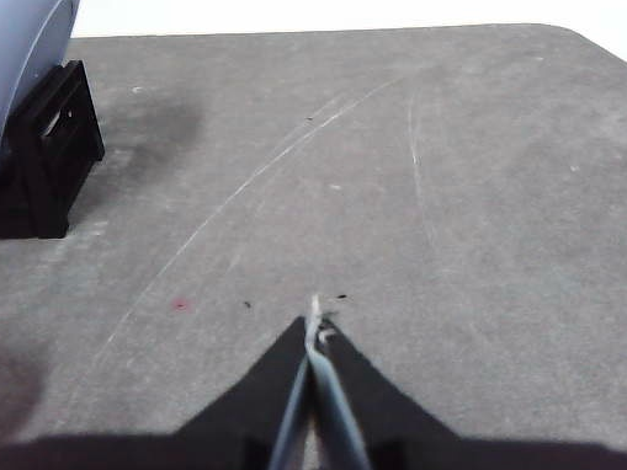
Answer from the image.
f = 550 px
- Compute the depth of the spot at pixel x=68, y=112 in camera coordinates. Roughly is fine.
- 38 centimetres.
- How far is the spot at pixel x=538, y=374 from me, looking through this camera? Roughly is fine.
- 26 centimetres.
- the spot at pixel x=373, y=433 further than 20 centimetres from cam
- Nope.
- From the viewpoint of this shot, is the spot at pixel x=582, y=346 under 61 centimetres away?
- Yep.
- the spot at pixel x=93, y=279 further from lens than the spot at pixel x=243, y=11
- Nope.
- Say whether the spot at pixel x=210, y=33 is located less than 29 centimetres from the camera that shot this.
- Nope.
